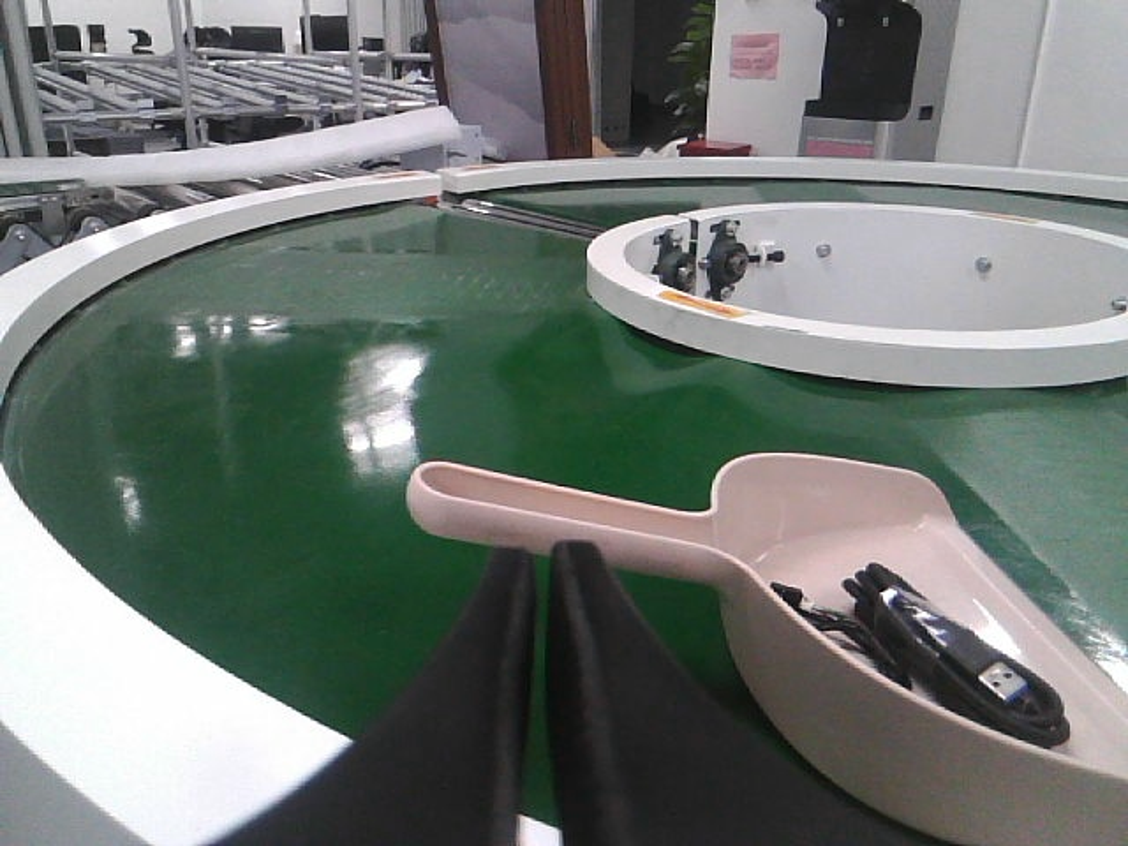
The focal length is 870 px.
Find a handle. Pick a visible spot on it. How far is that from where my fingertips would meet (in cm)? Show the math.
Where the fingertips would meet: pixel (541, 602), depth ~ 12.0 cm
Handle: pixel (467, 503), depth ~ 30.5 cm
Forward = object depth - fingertip depth = 30.5 - 12.0 = 18.5 cm
Right of the fingertips ~ -2.5 cm
Down from the fingertips ~ 1.1 cm
Distance = sqrt(forward**2 + right**2 + down**2) = sqrt(18.5**2 + (-2.5)**2 + 1.1**2) = 18.7 cm
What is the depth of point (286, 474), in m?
0.508
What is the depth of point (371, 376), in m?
0.669
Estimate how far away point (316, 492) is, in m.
0.490
